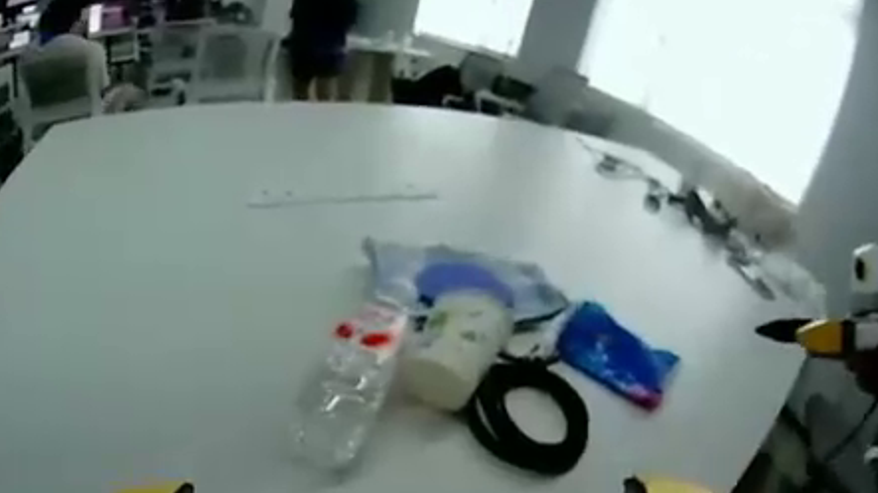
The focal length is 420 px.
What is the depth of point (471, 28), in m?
3.264
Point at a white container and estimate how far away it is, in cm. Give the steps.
Pixel: (467, 328)
Edge pixels: (423, 403), (488, 293)
Span in pixels = √((488 - 423)² + (403 - 293)²) = 128 px
True span ≈ 10.1 cm
Depth = focal length · true span / span in pixels = 420 · 10.1 / 128 = 33.1 cm
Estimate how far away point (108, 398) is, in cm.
26.3
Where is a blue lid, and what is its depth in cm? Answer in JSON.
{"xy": [441, 279], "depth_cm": 44.2}
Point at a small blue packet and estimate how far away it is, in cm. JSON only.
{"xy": [596, 342], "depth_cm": 40.8}
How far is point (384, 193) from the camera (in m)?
0.618
